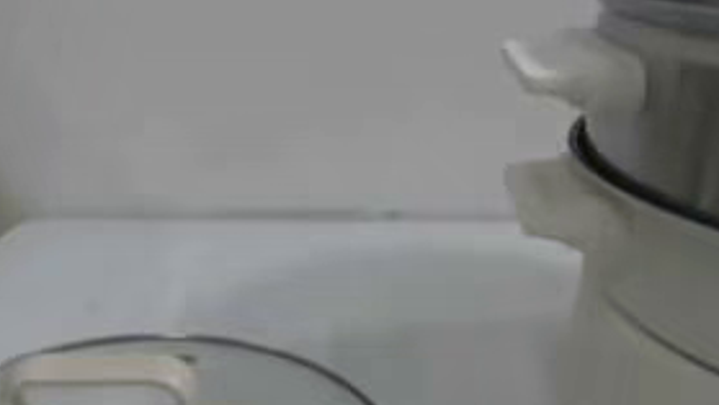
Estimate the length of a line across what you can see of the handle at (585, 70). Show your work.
True span ≈ 4.8 cm
Edge pixels: (514, 70), (642, 70)
Apparent span = 642 - 514 = 128 px
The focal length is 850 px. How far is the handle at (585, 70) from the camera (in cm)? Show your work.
Distance = focal length * true span / apparent span = 850 * 4.8 / 128 = 31.9 cm
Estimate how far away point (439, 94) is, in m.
0.677
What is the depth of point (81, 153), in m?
0.708
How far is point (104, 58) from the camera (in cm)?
67.6
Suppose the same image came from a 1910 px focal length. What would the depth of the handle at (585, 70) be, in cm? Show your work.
Distance = focal length * true span / apparent span = 1910 * 4.8 / 128 = 71.6 cm
